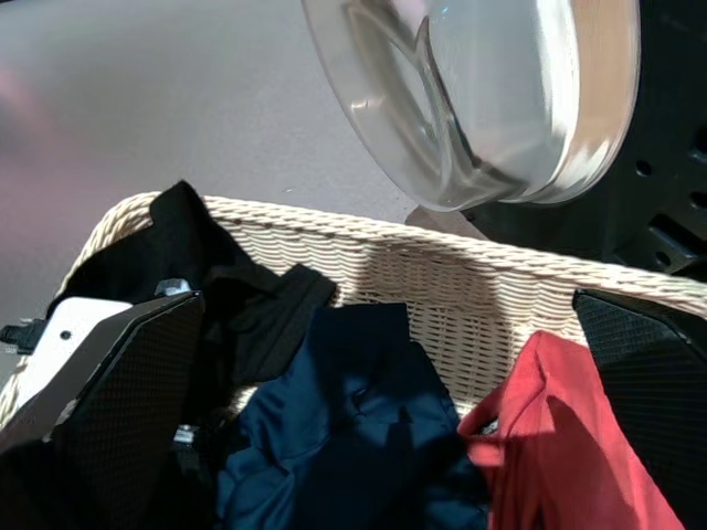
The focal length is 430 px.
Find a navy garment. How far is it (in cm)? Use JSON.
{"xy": [349, 444], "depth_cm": 25.0}
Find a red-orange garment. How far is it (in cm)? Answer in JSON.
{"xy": [560, 466], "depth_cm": 22.6}
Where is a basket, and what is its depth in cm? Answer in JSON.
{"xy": [477, 295], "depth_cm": 27.9}
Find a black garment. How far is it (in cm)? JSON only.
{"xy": [259, 309], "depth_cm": 31.1}
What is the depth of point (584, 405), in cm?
23.6
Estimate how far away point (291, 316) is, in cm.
30.2
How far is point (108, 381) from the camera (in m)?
0.066
